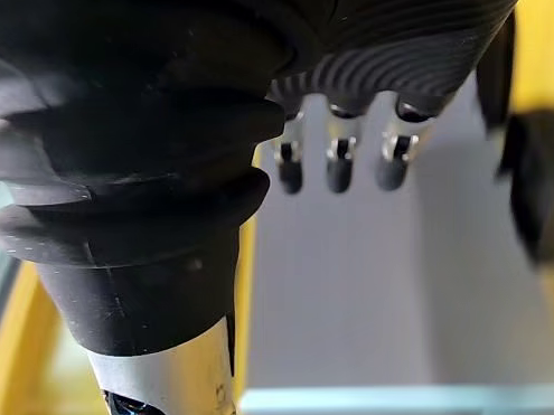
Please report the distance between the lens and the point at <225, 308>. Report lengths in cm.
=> 7.7 cm
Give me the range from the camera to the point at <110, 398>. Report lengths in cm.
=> 7.8 cm
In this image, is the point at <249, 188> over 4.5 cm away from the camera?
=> yes
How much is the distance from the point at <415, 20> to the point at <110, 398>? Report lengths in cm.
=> 11.1 cm
